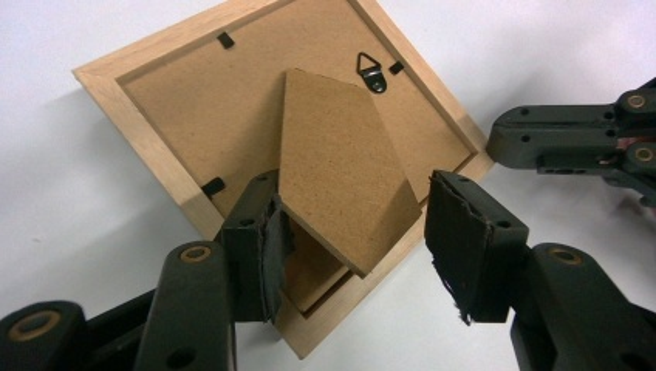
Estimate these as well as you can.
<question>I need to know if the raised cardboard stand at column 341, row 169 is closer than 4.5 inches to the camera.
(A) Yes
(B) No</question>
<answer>A</answer>
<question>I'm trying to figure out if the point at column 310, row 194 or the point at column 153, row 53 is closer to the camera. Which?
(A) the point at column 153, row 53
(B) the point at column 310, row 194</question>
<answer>B</answer>
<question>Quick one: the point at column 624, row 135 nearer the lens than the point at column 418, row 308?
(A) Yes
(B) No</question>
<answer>A</answer>
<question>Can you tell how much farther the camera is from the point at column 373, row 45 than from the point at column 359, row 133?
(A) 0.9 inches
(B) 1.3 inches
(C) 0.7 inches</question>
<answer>B</answer>
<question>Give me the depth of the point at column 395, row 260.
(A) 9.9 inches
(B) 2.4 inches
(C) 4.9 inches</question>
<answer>C</answer>
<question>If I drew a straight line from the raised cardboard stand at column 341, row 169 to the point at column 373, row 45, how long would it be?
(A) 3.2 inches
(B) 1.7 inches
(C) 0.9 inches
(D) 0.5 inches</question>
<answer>A</answer>
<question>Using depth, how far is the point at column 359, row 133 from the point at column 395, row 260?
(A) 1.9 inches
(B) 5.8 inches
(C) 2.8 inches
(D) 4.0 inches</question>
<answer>A</answer>
